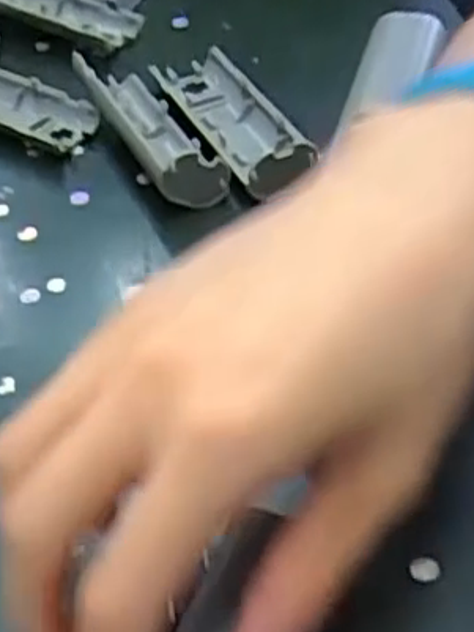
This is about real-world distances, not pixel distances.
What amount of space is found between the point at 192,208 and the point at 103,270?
48mm

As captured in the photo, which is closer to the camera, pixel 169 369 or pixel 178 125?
pixel 169 369

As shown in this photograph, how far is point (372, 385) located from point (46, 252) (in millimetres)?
195

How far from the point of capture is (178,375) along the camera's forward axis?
0.609 feet

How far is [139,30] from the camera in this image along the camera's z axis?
1.528 feet

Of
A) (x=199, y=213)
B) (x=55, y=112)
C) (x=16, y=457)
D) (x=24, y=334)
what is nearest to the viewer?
(x=16, y=457)

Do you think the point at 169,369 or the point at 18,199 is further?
the point at 18,199

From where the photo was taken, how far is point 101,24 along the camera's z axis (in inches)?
18.32

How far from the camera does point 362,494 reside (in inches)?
7.69

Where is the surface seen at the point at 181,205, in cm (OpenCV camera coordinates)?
(-2.2, -4.3, 36.0)

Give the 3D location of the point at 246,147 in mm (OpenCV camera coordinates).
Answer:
(3, -69, 382)

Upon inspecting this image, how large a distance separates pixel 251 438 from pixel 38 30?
13.61 inches

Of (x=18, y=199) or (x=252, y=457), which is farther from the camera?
(x=18, y=199)

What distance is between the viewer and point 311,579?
7.72 inches

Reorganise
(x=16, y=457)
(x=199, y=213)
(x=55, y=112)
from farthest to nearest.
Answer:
(x=55, y=112)
(x=199, y=213)
(x=16, y=457)

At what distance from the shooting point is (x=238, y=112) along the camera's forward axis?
1.341 feet

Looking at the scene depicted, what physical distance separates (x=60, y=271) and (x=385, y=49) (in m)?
0.181

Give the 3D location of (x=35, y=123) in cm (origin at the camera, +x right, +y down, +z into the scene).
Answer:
(-9.2, -8.6, 40.9)

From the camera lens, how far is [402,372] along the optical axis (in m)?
0.192

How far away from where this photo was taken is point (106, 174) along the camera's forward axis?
38.4cm

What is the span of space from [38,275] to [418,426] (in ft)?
0.615

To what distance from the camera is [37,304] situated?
0.332 m

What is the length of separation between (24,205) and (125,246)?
0.055m
